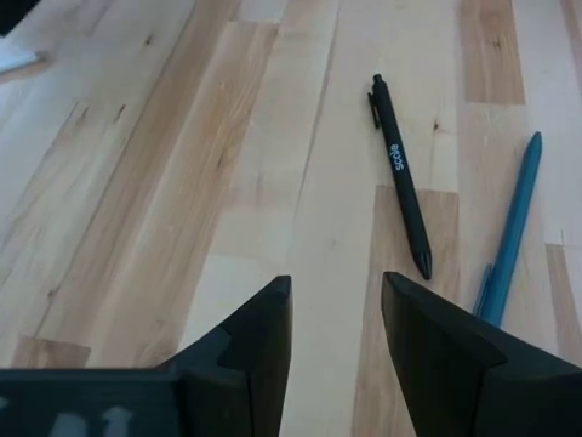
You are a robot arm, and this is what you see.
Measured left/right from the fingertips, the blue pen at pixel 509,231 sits 0.101 m right.
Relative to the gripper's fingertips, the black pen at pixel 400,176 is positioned 0.048 m right, 0.003 m up and 0.125 m forward.
